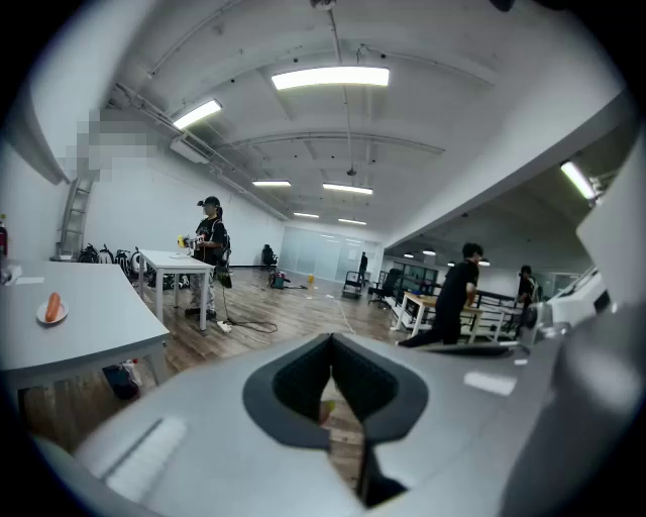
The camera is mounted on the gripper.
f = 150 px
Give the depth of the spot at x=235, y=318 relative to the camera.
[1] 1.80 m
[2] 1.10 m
1
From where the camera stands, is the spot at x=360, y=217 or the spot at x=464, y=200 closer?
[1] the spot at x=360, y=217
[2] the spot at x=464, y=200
2
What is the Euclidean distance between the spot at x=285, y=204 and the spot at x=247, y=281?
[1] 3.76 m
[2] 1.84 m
1
